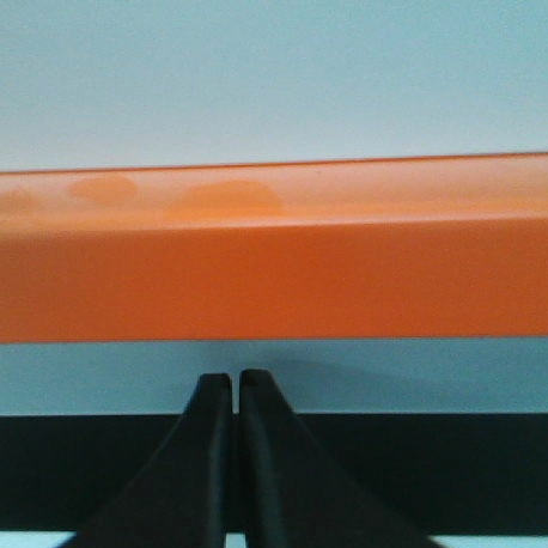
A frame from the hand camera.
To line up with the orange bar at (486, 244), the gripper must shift right.
